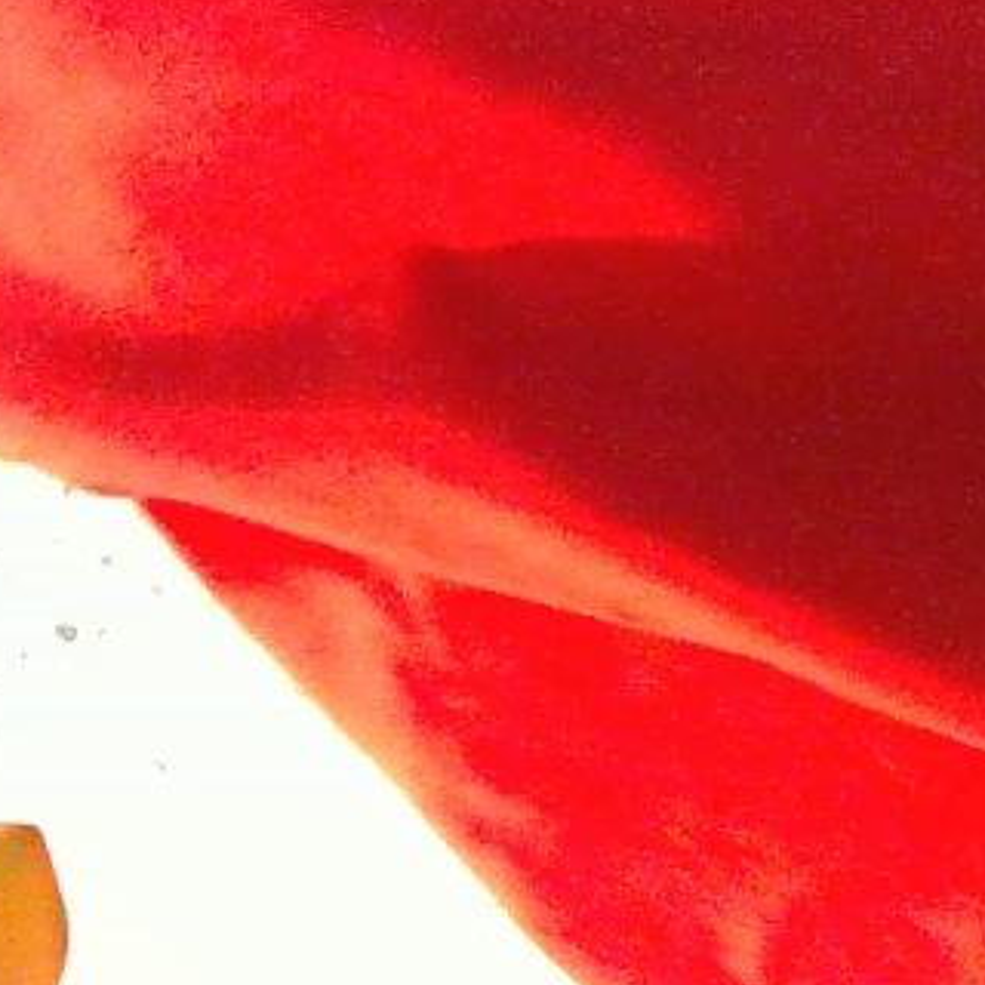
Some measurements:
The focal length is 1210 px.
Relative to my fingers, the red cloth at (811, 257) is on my right.
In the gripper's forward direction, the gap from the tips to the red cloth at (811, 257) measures 7.0 cm.
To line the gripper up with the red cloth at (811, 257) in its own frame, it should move 2.3 cm right and 2.8 cm up.
